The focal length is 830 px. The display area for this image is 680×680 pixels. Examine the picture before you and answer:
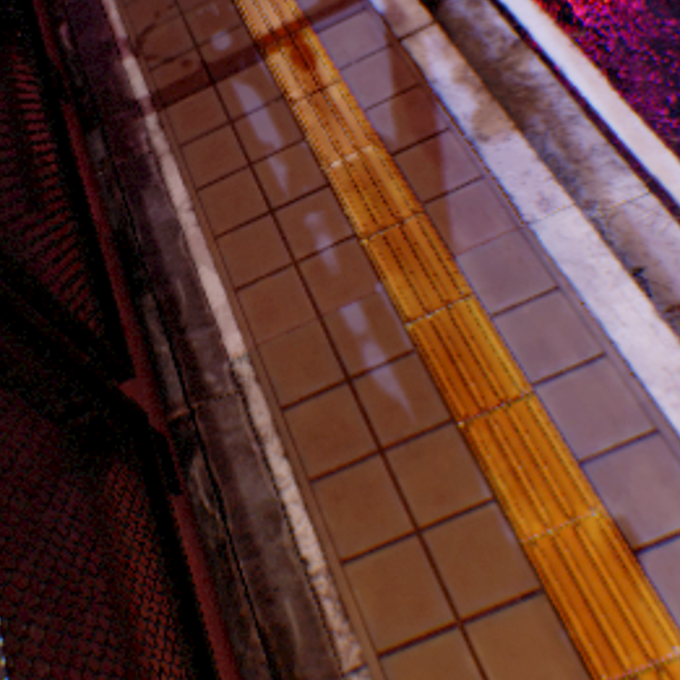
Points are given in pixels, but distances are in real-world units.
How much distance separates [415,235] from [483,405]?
877 mm

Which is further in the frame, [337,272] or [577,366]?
[337,272]

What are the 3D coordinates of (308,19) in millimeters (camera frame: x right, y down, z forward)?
(-187, -1932, 4820)

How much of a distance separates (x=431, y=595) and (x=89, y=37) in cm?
389

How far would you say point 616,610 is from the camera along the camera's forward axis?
338 cm

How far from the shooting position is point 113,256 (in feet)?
13.7

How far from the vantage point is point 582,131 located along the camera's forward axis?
4.39m

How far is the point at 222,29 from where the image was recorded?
493 cm

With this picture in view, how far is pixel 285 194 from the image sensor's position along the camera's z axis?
435cm

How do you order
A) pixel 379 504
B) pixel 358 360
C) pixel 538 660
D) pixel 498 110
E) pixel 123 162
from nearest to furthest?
pixel 538 660 < pixel 379 504 < pixel 358 360 < pixel 498 110 < pixel 123 162

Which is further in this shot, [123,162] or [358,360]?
[123,162]

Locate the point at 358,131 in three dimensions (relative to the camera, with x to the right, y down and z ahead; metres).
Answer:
(0.09, -1.12, 4.42)

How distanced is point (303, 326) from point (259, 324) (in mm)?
221

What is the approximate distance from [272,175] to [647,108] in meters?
1.91

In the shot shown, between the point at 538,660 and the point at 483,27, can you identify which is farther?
the point at 483,27

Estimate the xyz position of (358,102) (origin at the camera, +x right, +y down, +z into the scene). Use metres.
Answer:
(0.09, -1.31, 4.49)

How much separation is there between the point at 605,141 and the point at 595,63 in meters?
0.52

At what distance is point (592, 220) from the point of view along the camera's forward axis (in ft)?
13.7

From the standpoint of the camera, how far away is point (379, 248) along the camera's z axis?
13.5 feet

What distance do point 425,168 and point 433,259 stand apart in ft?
1.72

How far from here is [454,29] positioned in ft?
15.8

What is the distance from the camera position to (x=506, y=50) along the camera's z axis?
468 cm

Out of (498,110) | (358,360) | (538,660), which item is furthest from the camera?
(498,110)
